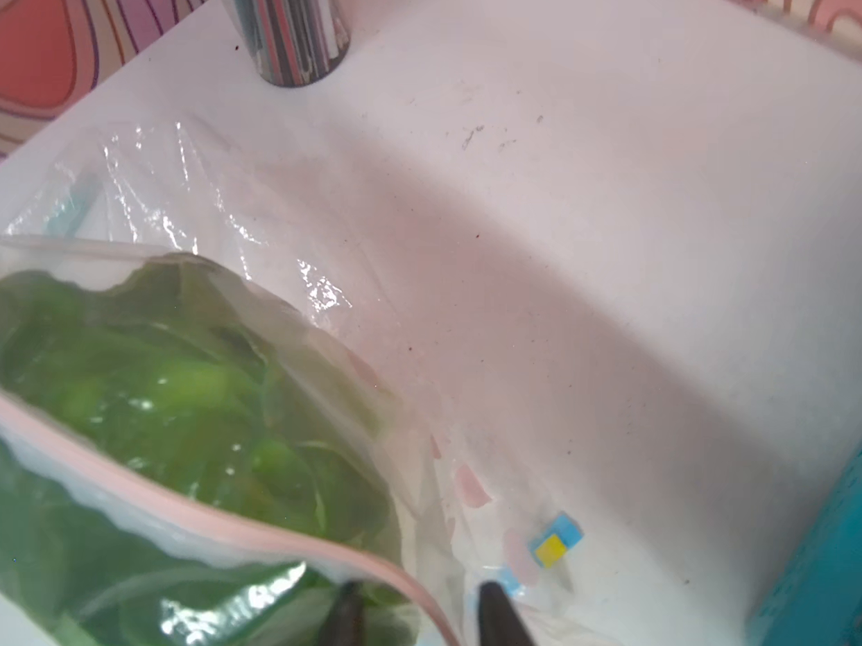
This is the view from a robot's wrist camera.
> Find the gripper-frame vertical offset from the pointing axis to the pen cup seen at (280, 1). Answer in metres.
Up: 0.143 m.
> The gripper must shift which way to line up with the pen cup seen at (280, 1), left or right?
Left.
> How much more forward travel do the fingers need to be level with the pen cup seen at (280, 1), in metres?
Approx. 0.337 m.
